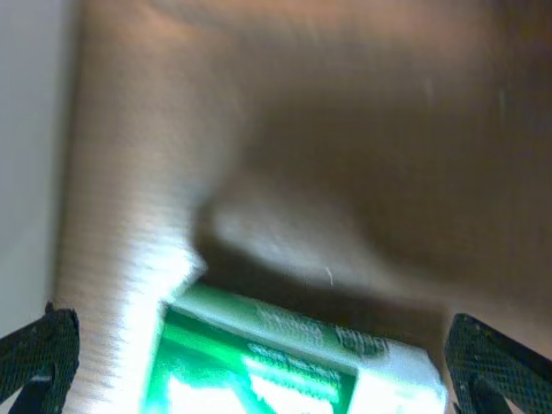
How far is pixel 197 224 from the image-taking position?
0.437ft

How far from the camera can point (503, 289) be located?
12.1 cm

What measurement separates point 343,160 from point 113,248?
91 millimetres

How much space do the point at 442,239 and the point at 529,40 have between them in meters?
0.07

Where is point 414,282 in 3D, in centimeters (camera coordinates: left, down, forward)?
(-4.5, 2.5, 12.4)

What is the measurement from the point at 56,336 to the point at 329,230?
8.4 centimetres

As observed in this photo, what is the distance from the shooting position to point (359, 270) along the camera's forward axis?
0.13m

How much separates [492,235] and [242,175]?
83mm

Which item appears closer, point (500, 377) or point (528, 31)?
point (500, 377)

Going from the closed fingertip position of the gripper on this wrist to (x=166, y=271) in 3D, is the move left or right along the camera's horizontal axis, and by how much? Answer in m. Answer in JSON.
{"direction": "left", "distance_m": 0.037}

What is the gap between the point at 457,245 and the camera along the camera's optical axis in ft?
0.40

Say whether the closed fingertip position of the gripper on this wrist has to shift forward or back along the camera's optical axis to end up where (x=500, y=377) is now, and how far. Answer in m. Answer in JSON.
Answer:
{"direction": "back", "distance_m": 0.018}

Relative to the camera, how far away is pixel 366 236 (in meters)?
0.12

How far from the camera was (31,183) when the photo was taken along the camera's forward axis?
139mm

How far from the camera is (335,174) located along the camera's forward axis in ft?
0.41

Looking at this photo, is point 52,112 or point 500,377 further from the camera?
point 52,112

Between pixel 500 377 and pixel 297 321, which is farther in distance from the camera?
pixel 297 321

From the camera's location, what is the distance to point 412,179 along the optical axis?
4.79 inches

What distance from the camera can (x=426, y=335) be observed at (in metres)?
0.13

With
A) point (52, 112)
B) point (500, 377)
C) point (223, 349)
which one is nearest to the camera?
point (500, 377)

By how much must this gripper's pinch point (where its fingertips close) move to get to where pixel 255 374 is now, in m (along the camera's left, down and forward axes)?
(0.002, 0.014, 0.013)

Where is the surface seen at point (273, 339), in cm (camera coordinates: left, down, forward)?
(0.1, 3.9, 11.1)

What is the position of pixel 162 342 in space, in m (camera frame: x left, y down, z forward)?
(0.034, 0.041, 0.112)

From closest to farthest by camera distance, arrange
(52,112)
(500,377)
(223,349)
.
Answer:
(500,377) < (223,349) < (52,112)

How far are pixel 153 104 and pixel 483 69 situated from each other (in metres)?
0.11

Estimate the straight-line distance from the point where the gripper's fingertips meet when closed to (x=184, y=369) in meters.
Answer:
0.03

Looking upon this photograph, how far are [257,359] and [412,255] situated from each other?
0.06 m
